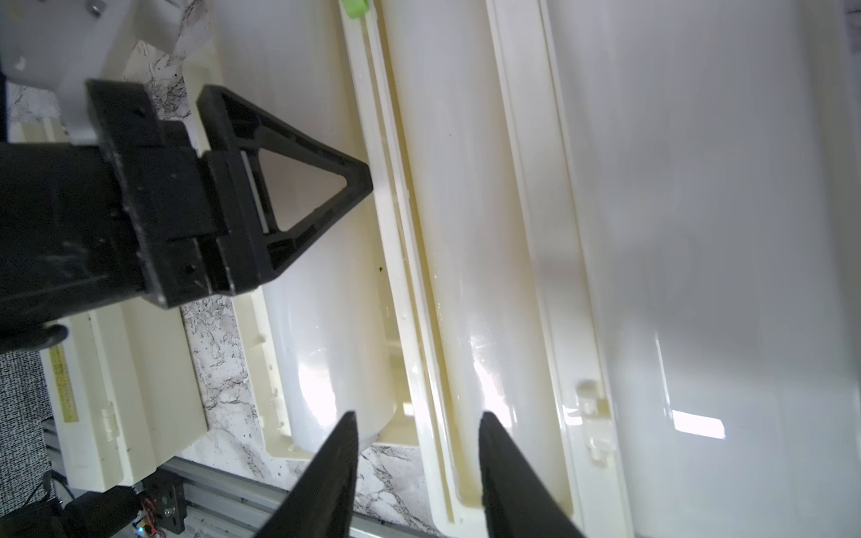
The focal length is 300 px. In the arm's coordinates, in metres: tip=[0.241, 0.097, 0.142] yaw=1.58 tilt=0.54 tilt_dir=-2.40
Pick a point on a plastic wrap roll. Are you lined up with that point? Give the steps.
Plastic wrap roll: pixel (441, 45)
Spot straight below the gripper: (475, 352)
Offset right in the image ≈ -0.017 m
Offset up in the image ≈ 0.146 m
Image right, in the arm's axes = (cos(yaw), sin(yaw)) = (cos(1.58), sin(1.58)) = (-0.009, 1.000)
Image up, in the arm's axes = (-sin(yaw), cos(yaw)) = (-1.000, -0.009)
Move = offset right * image right + offset up * image up = -0.017 * (-0.009, 1.000) + 0.146 * (-1.000, -0.009) = (-0.146, -0.018) m
Goal = tip + move = (0.241, 0.097) + (-0.146, -0.018) = (0.095, 0.079) m
Distance to move = sqrt((-0.146)^2 + (-0.018)^2) = 0.147 m
Lined up (within 0.02 m)? 0.147 >= 0.02, so no
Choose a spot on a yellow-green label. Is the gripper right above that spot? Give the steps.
Yellow-green label: pixel (64, 402)
Spot straight below the gripper: (475, 352)
Offset right in the image ≈ -0.394 m
Offset up in the image ≈ -0.093 m
Image right, in the arm's axes = (cos(yaw), sin(yaw)) = (cos(1.58), sin(1.58)) = (-0.009, 1.000)
Image up, in the arm's axes = (-sin(yaw), cos(yaw)) = (-1.000, -0.009)
Move = offset right * image right + offset up * image up = -0.394 * (-0.009, 1.000) + (-0.093) * (-1.000, -0.009) = (0.097, -0.393) m
Goal = tip + move = (0.241, 0.097) + (0.097, -0.393) = (0.338, -0.296) m
Distance to move = sqrt(0.097^2 + (-0.393)^2) = 0.405 m
Lined up (within 0.02 m)? 0.405 >= 0.02, so no
